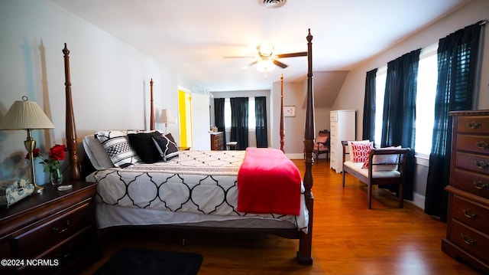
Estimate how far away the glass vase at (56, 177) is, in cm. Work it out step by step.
Edges: (56, 168), (56, 185)
Actual size ≈ 13.8 cm
Apparent size = 185 − 168 = 17 px
Focal length ≈ 200 px
Depth = focal length × actual size ÷ apparent size = 200 × 13.8 ÷ 17 = 162.4 cm
